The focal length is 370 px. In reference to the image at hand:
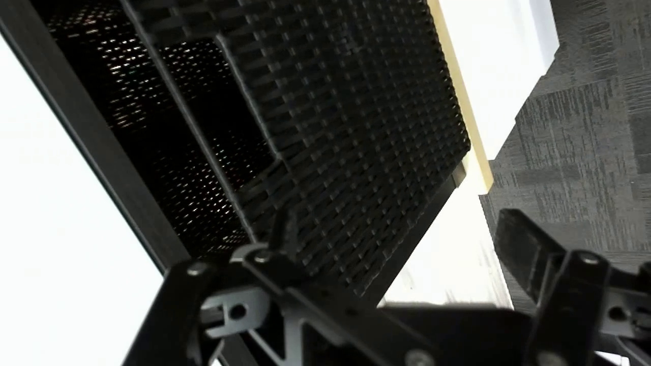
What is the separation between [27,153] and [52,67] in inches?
1.62

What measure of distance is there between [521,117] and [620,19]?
36.1 centimetres

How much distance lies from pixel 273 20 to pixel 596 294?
22.3cm

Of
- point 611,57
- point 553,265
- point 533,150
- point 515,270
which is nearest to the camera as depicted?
point 553,265

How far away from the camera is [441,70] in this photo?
1.341 ft

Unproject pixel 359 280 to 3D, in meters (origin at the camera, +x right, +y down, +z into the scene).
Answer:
(0.023, 0.070, 0.270)

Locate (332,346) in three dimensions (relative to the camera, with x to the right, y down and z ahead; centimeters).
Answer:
(0.1, 3.6, 8.2)

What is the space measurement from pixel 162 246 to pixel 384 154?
18.5 centimetres

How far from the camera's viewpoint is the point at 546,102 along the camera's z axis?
1193 millimetres

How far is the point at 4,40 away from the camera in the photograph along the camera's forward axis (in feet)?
0.538

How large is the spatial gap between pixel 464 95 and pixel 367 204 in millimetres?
274

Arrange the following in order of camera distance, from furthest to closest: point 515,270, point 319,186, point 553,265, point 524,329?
point 319,186 > point 515,270 > point 553,265 > point 524,329

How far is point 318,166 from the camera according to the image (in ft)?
0.831

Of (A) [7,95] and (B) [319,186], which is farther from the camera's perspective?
(B) [319,186]

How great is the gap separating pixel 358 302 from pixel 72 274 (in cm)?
15.8

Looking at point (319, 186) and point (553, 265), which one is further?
point (319, 186)

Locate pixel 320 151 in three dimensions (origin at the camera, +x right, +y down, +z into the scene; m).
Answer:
(-0.005, -0.022, 0.256)

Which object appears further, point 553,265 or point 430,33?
point 430,33

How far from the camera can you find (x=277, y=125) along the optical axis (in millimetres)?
232

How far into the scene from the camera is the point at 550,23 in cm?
95.1

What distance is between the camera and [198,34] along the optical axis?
19.9cm

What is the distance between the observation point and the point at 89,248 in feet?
0.603

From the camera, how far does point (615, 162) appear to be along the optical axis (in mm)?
1169
